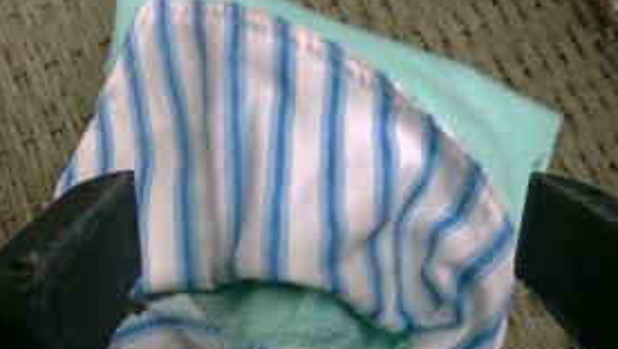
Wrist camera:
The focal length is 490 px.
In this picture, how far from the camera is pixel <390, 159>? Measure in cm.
about 13.2 cm
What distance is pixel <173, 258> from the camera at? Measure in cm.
about 13.1 cm
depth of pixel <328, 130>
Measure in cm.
about 13.2 cm
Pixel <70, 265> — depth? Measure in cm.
about 7.0 cm
